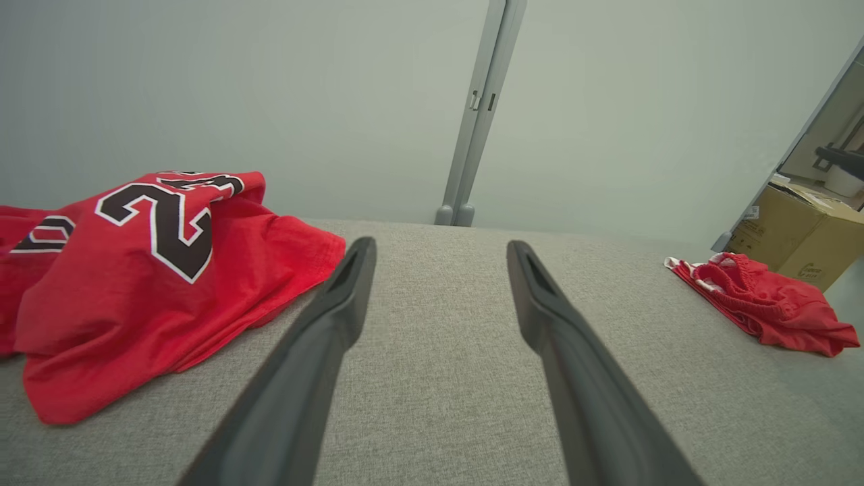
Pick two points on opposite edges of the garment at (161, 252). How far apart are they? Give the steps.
Real span: about 11.9 cm
Edges: (145, 175), (187, 368)
Apparent span = sqrt((187 - 145)^2 + (368 - 175)^2) = 198 px
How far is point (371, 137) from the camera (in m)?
0.604
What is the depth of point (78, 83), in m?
0.437
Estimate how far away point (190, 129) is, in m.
0.499
